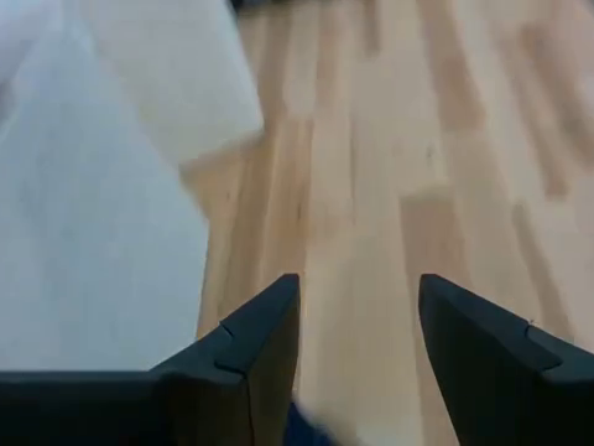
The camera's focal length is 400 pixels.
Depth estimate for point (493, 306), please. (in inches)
About 3.1 inches.
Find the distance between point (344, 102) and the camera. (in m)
Roughly 0.467 metres from the viewpoint.
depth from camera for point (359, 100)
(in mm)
The depth is 460 millimetres.
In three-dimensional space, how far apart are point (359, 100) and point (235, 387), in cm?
roughly 44.1 centimetres
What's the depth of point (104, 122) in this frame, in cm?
Point (104, 122) sits about 26.8 centimetres away.
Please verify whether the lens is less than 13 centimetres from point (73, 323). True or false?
False
